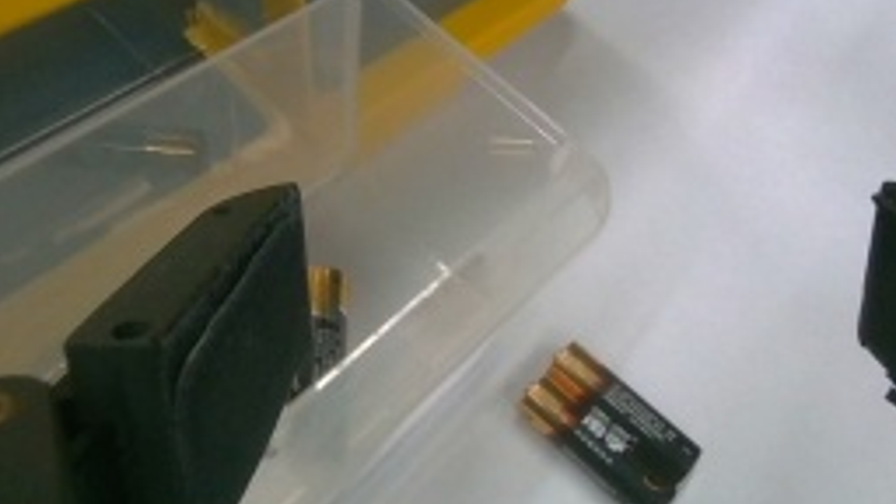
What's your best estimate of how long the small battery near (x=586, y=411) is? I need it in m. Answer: 0.047 m
